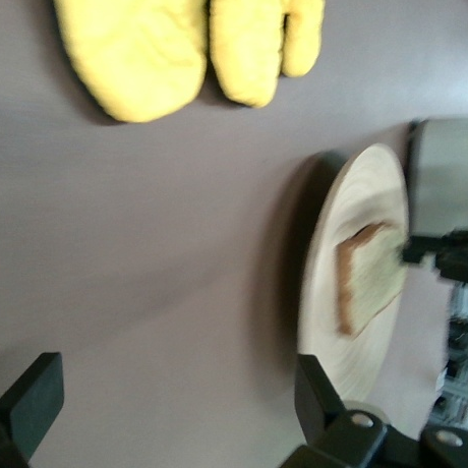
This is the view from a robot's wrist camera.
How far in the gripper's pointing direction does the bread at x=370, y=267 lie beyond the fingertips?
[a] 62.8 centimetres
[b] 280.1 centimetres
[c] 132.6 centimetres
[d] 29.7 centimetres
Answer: d
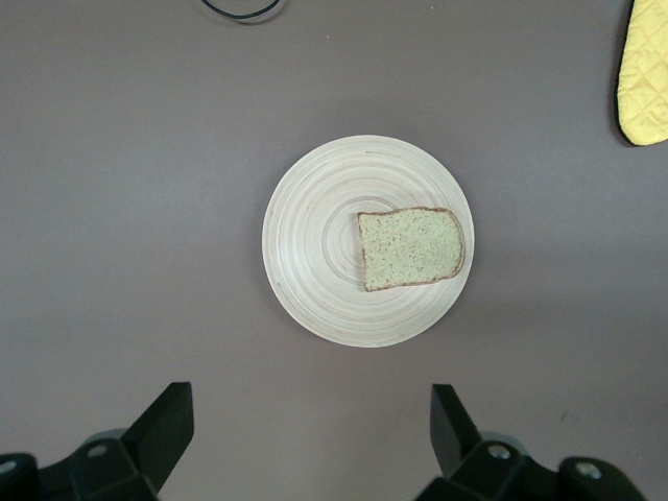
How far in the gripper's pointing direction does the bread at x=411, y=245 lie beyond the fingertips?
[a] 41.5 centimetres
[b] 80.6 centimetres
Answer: a
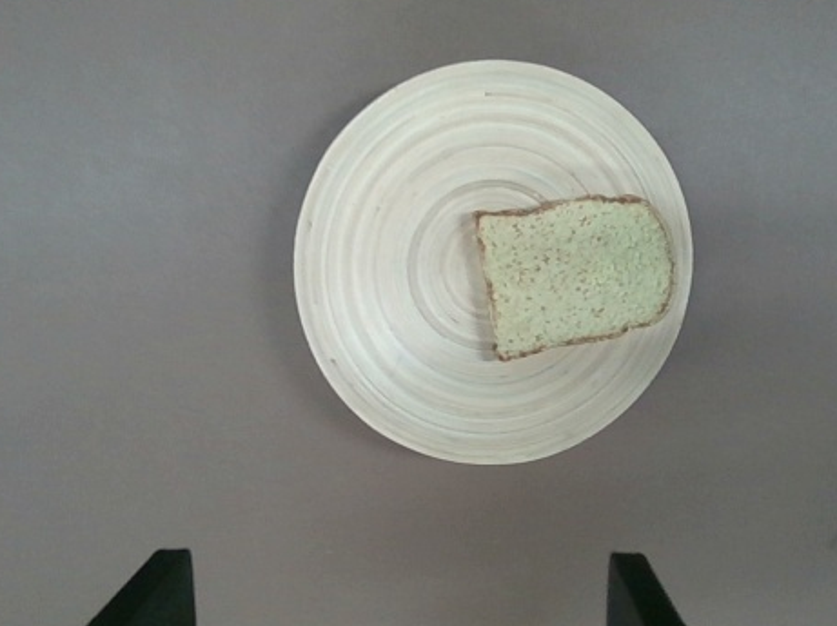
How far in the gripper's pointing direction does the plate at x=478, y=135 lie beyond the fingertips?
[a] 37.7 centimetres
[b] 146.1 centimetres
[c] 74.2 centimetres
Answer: a
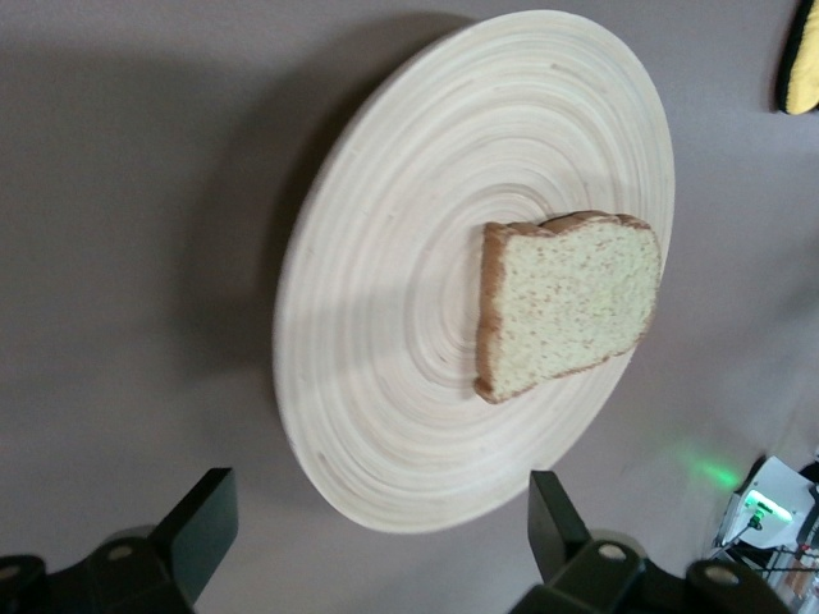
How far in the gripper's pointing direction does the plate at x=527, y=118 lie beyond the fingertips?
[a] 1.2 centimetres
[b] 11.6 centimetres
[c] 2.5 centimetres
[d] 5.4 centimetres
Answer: b
